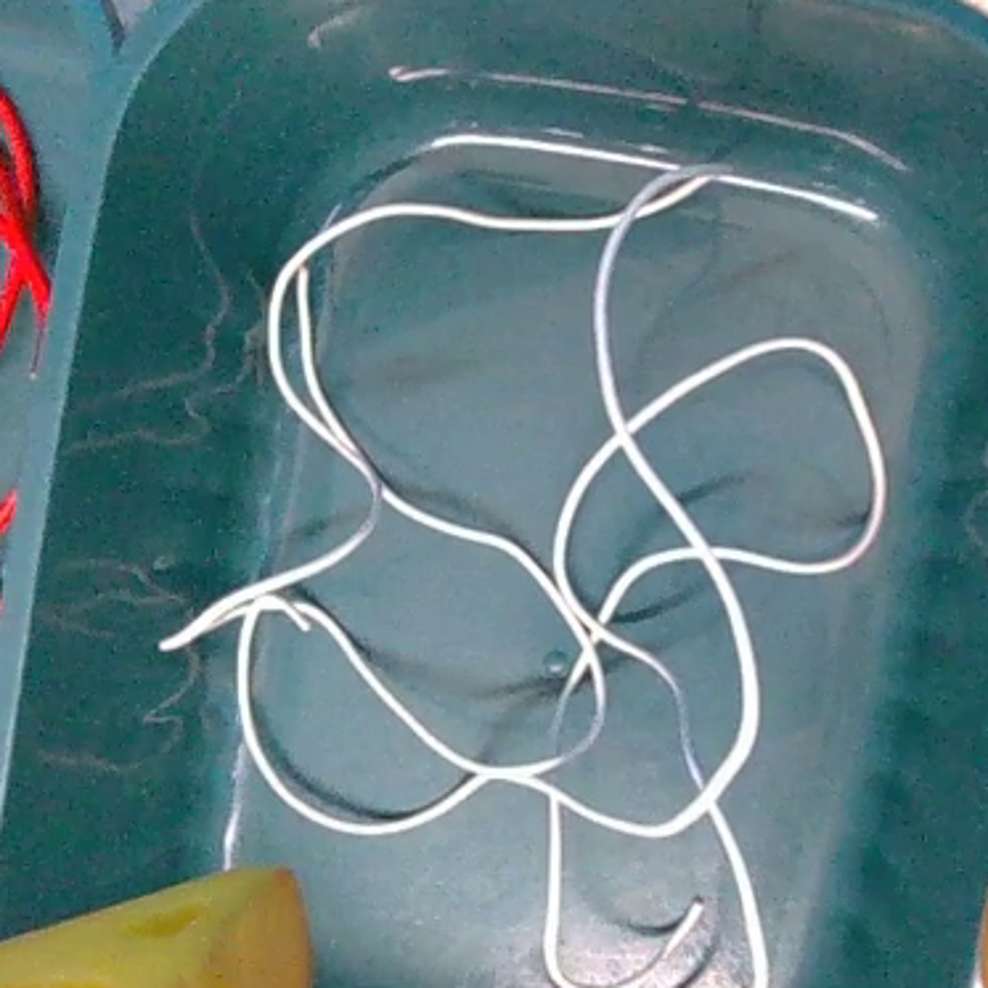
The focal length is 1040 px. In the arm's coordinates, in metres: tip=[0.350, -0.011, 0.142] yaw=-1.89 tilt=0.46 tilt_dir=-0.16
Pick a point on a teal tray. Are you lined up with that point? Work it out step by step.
Teal tray: at (369, 49)
Spot straight below the gripper: (688, 696)
Gap right in the image: about -0.053 m
Gap up in the image: about 0.121 m
Image right, in the arm's axes = (cos(yaw), sin(yaw)) = (cos(-1.89), sin(-1.89)) = (-0.314, -0.949)
Image up, in the arm's axes = (-sin(yaw), cos(yaw)) = (0.949, -0.314)
Move = gap right * image right + gap up * image up = -0.053 * (-0.314, -0.949) + 0.121 * (0.949, -0.314) = (0.131, 0.012) m
New position = tip + move = (0.350, -0.011) + (0.131, 0.012) = (0.481, 0.001) m
Distance to move = sqrt(0.131^2 + 0.012^2) = 0.132 m
Lined up (within 0.02 m)? 0.132 >= 0.02, so no
